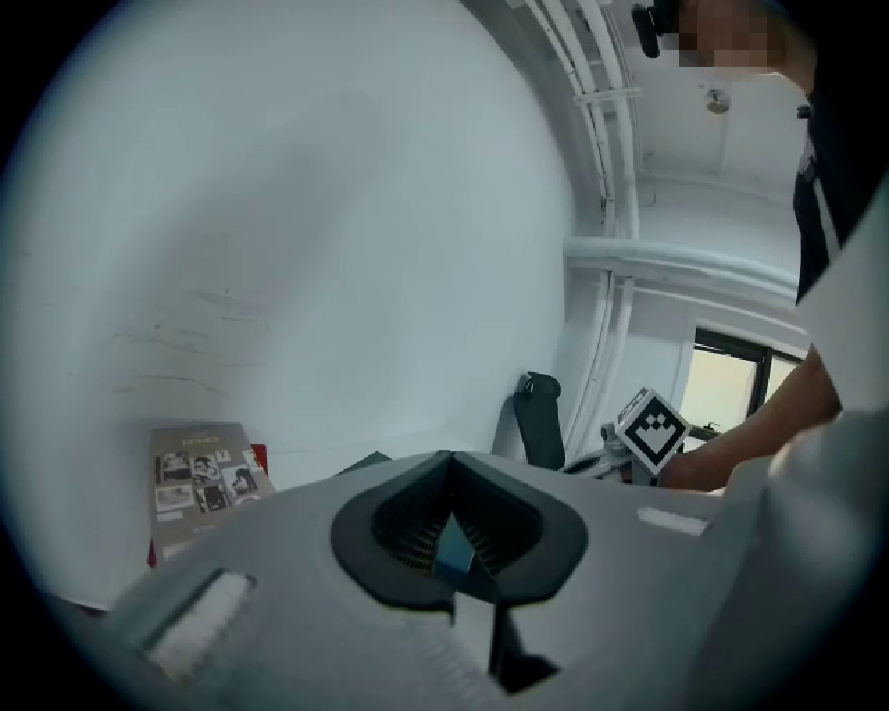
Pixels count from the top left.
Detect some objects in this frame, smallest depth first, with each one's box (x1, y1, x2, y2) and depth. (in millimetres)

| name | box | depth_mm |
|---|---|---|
| black office chair | [511, 372, 565, 471] | 1159 |
| white pipe | [582, 278, 635, 450] | 1370 |
| white pipe | [564, 274, 613, 442] | 1436 |
| white pipe | [565, 275, 617, 461] | 1478 |

